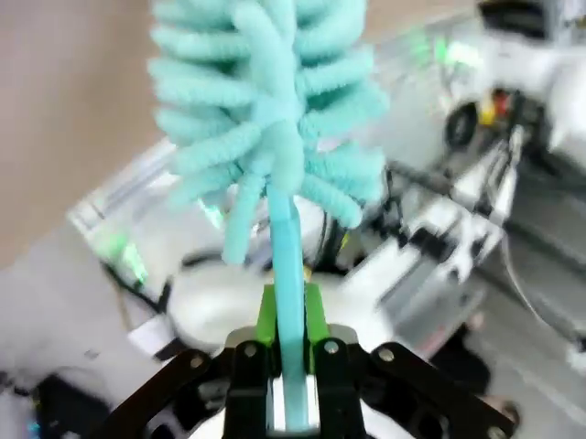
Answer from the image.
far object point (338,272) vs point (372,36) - Point (338,272).
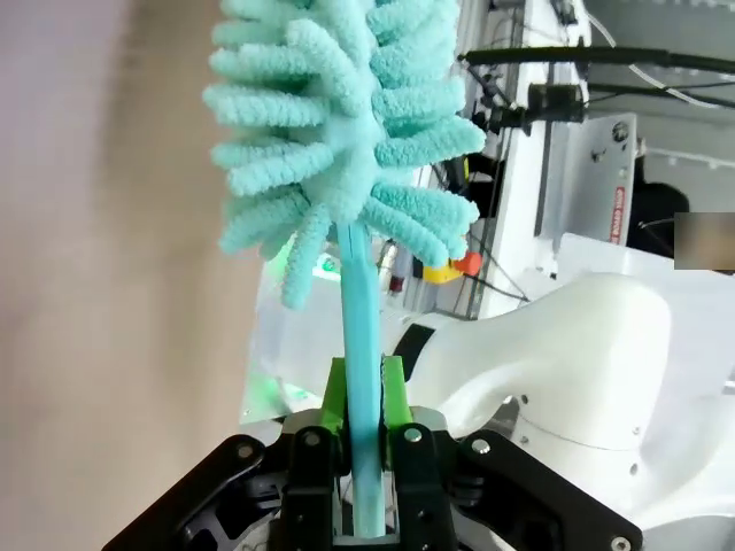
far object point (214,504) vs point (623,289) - Point (623,289).
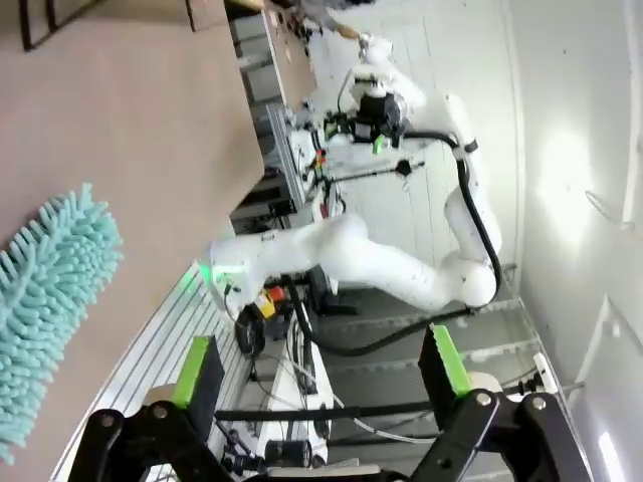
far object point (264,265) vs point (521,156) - Point (521,156).
